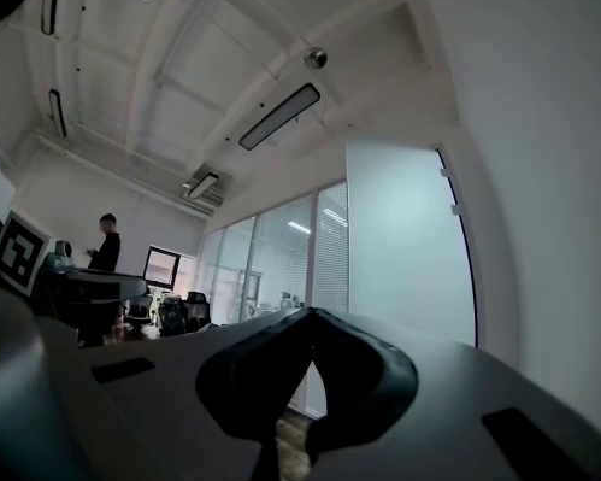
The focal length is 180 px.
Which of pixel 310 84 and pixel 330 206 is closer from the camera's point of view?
pixel 310 84

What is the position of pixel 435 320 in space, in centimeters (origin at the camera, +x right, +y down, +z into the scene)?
(71.2, 45.2, 80.7)

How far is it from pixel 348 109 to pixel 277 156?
1456 mm

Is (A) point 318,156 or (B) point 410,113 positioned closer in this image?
(B) point 410,113

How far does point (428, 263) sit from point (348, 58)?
2469mm

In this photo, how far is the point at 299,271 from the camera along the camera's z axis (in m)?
1.955

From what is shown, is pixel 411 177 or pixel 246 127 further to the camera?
pixel 246 127

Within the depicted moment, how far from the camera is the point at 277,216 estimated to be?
248.4cm

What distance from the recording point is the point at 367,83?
183.1 cm

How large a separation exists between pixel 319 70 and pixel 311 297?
8.857 feet

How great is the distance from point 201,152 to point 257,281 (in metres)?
2.737

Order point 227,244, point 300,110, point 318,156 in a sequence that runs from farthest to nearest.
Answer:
point 227,244 → point 318,156 → point 300,110

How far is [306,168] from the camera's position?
232.8 centimetres

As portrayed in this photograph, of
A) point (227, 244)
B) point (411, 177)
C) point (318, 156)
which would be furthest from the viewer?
point (227, 244)

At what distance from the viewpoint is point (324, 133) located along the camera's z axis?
2271 millimetres

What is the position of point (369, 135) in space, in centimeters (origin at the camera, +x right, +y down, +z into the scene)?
(48.0, -73.7, 109.7)

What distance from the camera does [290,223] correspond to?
2257mm

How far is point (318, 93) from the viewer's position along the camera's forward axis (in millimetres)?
1361

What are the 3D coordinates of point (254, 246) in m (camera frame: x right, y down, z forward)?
(-0.678, 0.094, 2.691)

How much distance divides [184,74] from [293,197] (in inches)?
94.58

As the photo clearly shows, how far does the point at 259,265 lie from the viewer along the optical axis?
248.7 centimetres

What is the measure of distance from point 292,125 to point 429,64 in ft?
7.278

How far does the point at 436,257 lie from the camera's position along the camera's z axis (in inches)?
35.59
